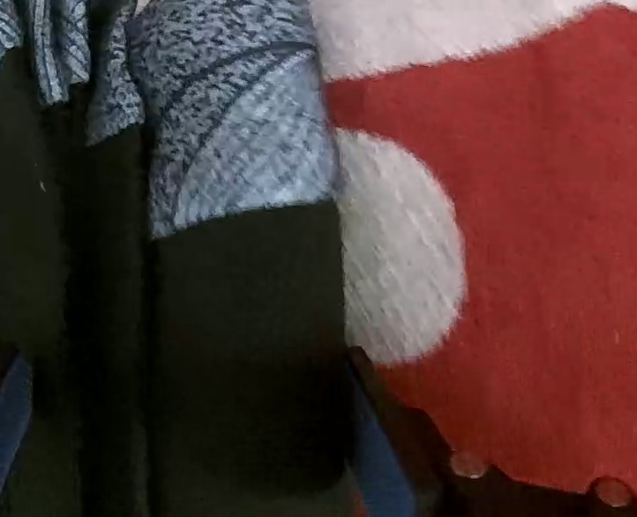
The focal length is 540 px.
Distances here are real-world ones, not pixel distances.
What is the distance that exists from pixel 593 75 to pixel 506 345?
5.2 cm

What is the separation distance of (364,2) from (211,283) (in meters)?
0.070

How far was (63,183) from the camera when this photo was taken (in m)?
0.115

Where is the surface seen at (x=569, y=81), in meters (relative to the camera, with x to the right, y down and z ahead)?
(0.048, -0.030, 0.089)

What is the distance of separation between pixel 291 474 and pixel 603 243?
0.076m

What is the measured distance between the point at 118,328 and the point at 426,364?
0.220ft

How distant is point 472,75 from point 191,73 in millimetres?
59

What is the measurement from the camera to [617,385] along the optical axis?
0.088 metres

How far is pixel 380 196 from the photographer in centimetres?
11.5

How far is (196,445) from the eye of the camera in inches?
4.40

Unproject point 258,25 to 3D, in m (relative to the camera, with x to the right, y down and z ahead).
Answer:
(-0.011, -0.050, 0.109)

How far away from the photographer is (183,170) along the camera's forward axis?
110 mm

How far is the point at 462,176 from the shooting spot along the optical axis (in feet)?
0.340

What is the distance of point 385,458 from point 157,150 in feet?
0.258

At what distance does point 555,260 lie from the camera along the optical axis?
0.094 metres

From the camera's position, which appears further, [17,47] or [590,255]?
[17,47]

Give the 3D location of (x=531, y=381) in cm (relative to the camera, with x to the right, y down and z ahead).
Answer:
(4.2, 2.4, 9.8)

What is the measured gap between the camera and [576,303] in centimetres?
9.2

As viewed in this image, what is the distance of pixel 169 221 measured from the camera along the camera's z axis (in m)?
0.112

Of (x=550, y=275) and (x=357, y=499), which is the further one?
(x=357, y=499)
